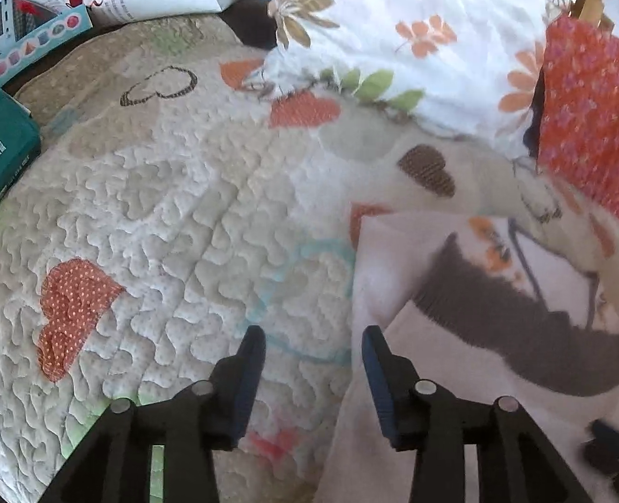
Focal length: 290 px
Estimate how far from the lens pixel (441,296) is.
0.190 meters
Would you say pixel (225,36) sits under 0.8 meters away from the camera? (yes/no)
yes
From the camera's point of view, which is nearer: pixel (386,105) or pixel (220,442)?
pixel (220,442)
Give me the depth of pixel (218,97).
0.303 meters
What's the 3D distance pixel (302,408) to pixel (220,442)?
0.103 meters
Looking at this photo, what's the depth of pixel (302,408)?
0.152 meters
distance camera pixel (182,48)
0.389 meters
